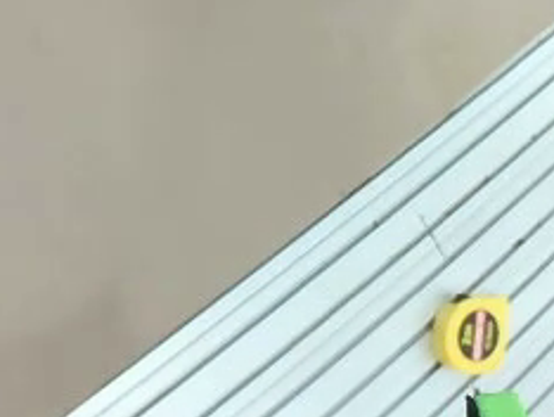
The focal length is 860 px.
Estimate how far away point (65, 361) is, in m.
0.40
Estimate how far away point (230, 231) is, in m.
0.43
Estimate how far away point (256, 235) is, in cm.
43.6
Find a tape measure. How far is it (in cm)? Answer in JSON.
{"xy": [469, 328], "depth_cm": 62.2}
